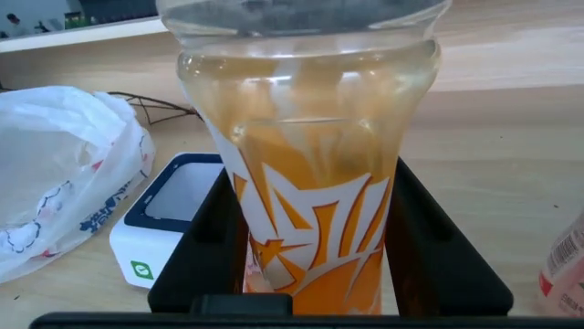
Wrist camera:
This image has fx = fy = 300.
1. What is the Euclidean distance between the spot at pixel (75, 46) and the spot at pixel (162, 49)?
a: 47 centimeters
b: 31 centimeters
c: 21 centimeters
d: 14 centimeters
c
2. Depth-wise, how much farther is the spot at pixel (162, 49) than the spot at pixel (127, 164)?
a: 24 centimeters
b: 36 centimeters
a
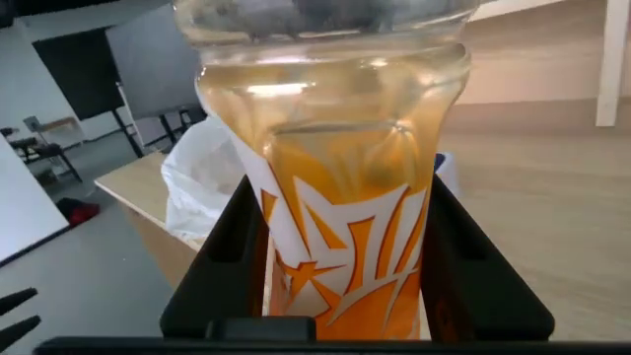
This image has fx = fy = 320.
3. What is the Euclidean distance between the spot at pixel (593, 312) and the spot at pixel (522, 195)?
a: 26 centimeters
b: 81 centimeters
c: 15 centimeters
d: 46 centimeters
c
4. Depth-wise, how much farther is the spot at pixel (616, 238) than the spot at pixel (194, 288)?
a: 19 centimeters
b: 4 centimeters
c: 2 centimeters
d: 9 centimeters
a
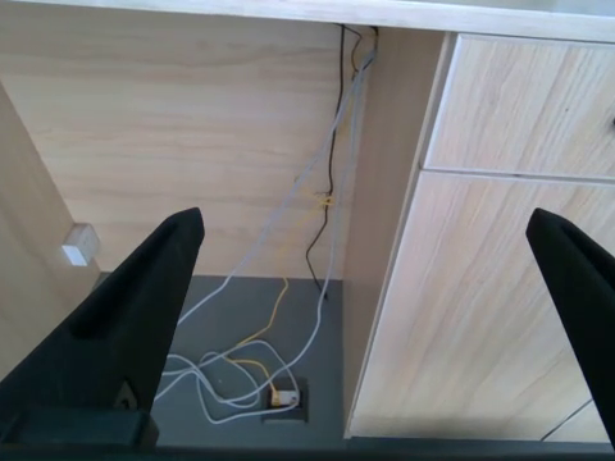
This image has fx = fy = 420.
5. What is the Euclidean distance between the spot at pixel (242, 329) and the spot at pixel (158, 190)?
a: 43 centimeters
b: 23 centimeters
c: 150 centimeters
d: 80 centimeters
a
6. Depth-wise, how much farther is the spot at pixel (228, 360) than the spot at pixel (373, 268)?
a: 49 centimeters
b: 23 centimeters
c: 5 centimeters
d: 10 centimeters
a
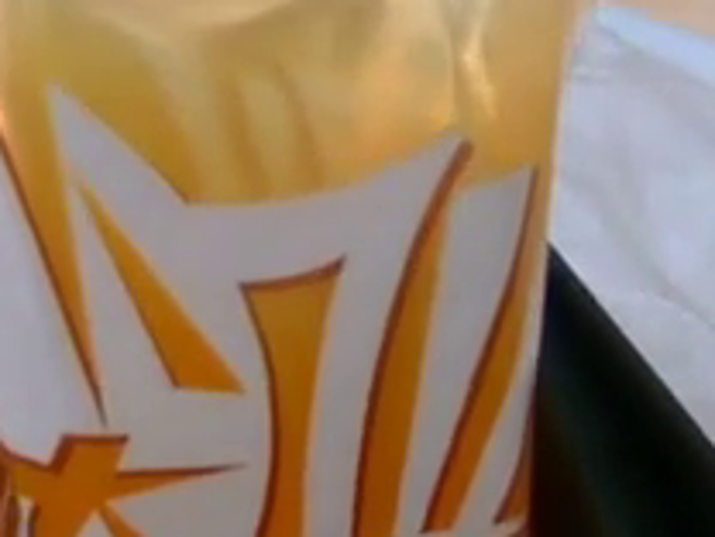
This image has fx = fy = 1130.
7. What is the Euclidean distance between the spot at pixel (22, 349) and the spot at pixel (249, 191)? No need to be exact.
2 centimeters.
